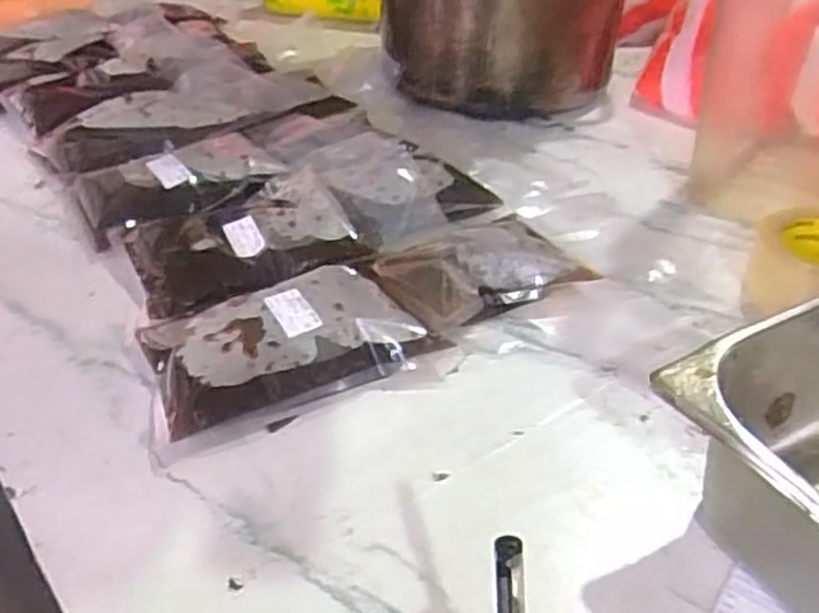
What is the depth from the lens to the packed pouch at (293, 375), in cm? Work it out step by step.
Edges: (152, 451), (451, 343)
True size parallel to the image plane ~ 21.9 cm
Size in the image = sqrt((451 - 152)**2 + (451 - 343)**2) = 318 px
Focal length ~ 800 px
Depth = focal length * true size / size in the image = 800 * 21.9 / 318 = 55.1 cm
